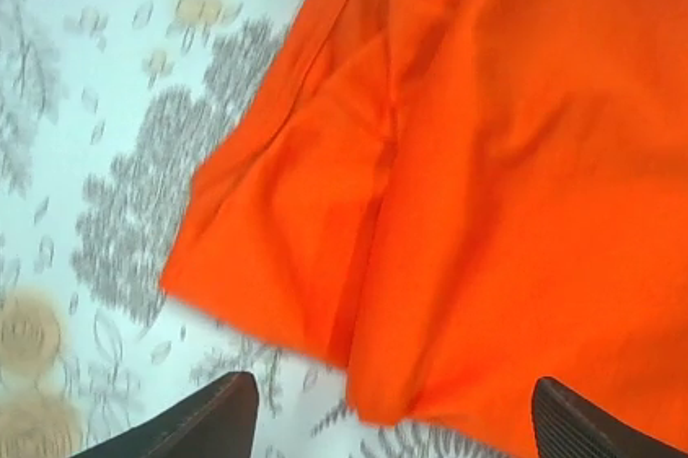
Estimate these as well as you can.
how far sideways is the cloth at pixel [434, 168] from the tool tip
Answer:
Around 0.015 m to the right.
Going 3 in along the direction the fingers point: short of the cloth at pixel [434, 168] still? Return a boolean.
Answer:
true
